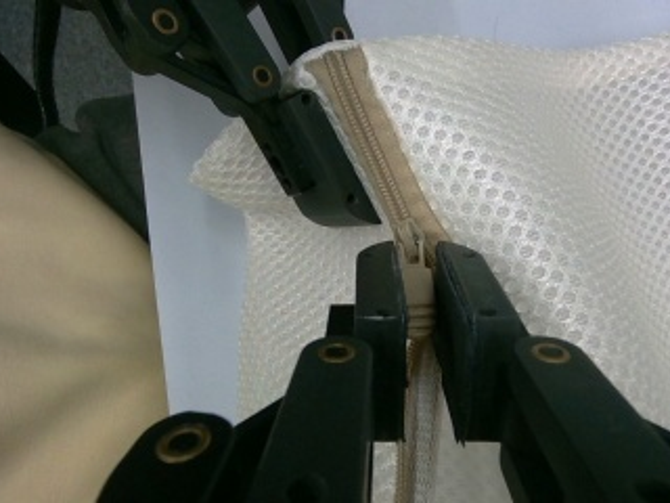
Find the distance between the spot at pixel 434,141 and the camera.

11.6 centimetres

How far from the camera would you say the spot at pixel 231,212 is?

19.0 centimetres

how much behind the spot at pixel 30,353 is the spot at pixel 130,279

3.3 centimetres

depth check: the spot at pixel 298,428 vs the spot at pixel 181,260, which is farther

the spot at pixel 181,260

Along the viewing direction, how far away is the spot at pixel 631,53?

15.9 centimetres

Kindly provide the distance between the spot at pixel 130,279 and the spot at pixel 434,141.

17.7 centimetres

